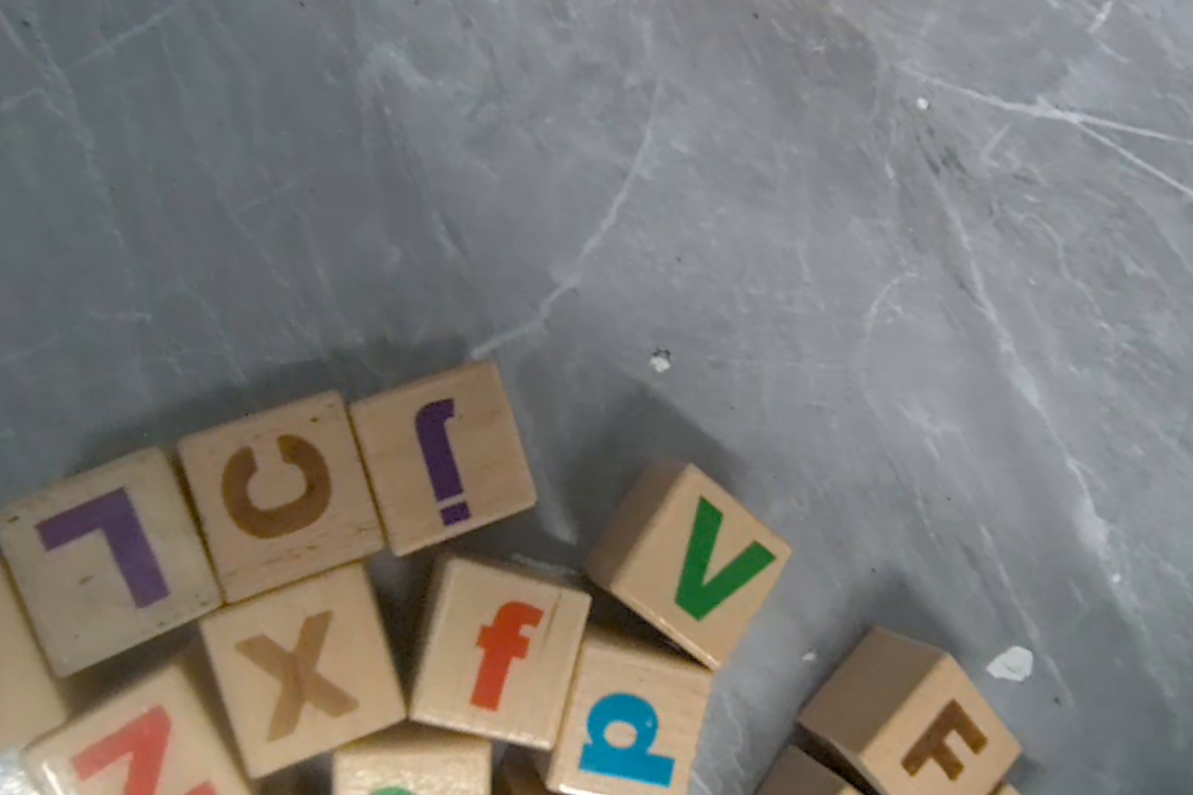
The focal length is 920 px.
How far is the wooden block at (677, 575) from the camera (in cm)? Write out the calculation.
True size ~ 2.9 cm
Edges: (645, 618), (735, 500)
Size in the image = sqrt((735 - 645)**2 + (618 - 500)**2) = 148 px
Depth = focal length * true size / size in the image = 920 * 2.9 / 148 = 18.0 cm
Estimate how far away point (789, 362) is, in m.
0.22
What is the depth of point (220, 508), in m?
0.16
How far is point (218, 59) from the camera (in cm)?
19.3
